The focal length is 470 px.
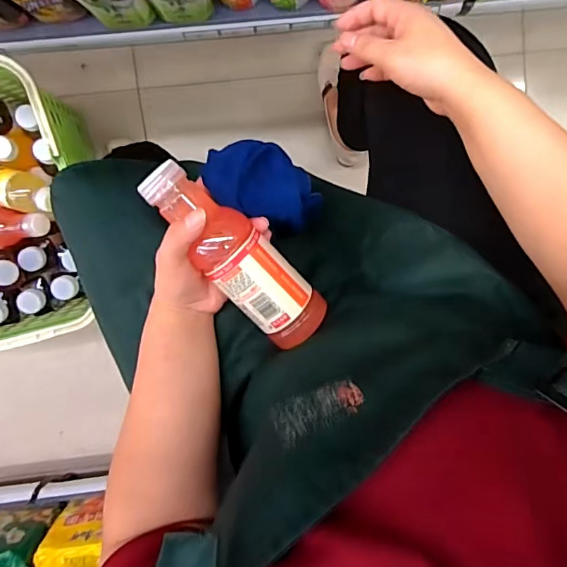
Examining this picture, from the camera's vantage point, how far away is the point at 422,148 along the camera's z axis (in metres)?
0.50

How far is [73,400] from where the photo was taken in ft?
3.68

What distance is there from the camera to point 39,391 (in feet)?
3.62

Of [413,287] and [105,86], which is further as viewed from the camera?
[105,86]

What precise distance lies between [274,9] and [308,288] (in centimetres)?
60.3

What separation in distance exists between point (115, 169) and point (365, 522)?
443 millimetres

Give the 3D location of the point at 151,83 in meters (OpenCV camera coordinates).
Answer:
(-0.263, -0.404, 0.939)

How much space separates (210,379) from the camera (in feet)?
1.47

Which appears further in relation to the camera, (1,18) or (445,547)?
(1,18)

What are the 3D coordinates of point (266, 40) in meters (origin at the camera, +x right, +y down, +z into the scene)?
(-0.031, -0.483, 0.906)

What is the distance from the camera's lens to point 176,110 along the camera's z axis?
95.2cm

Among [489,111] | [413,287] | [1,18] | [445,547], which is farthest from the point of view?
[1,18]

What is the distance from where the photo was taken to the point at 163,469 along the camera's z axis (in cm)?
40.8

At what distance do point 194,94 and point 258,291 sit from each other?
679 mm

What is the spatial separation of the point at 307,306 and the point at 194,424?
0.14 m

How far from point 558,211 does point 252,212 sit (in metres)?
0.25

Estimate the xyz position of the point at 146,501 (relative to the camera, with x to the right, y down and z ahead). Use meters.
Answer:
(-0.110, 0.175, 0.399)

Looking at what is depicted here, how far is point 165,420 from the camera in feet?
1.37

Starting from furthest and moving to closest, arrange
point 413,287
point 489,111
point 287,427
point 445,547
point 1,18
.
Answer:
point 1,18 → point 413,287 → point 489,111 → point 287,427 → point 445,547

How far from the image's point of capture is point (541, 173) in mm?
341

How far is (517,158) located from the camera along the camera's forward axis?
349 mm

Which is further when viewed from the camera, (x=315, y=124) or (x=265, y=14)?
(x=315, y=124)

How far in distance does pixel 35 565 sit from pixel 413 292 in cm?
82.8
